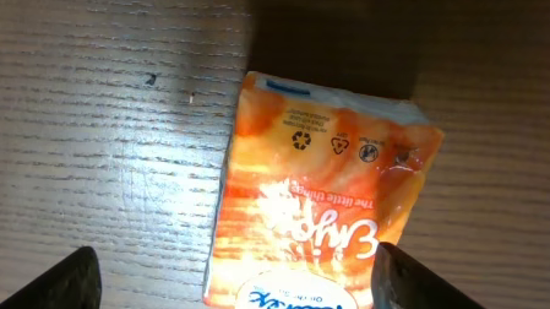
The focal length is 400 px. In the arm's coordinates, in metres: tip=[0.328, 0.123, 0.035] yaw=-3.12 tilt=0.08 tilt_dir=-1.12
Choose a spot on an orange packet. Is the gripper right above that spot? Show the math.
Orange packet: pixel (332, 151)
Going straight down, the gripper lands at: (231, 238)
Gap right in the image ≈ 0.026 m
Gap up in the image ≈ 0.027 m
Image right, in the arm's axes = (cos(yaw), sin(yaw)) = (cos(-3.12), sin(-3.12)) = (-1.000, -0.022)
Image up, in the arm's axes = (-sin(yaw), cos(yaw)) = (0.022, -1.000)
Move = gap right × image right + gap up × image up = 0.026 × (-1.000, -0.022) + 0.027 × (0.022, -1.000) = (-0.025, -0.028) m
New position = tip + move = (0.328, 0.123) + (-0.025, -0.028) = (0.303, 0.095) m
Distance to move = √((-0.025)² + (-0.028)²) = 0.038 m
Lined up (within 0.02 m)? 0.038 ≥ 0.02, so no
